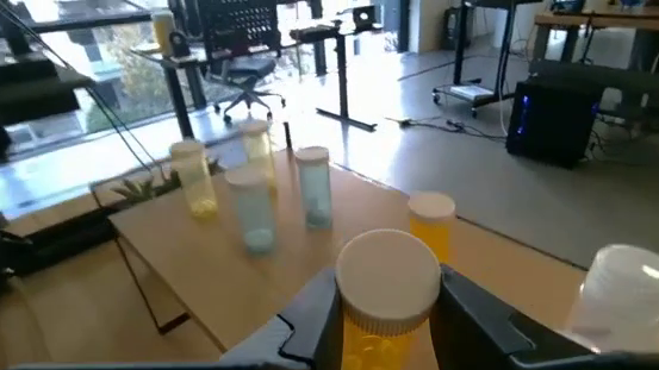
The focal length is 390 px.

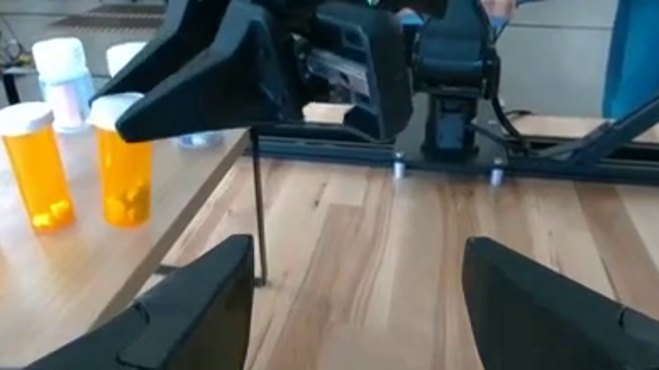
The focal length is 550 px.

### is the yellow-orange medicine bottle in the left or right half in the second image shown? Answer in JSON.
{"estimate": "left"}

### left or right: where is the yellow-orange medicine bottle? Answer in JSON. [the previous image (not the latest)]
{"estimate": "right"}

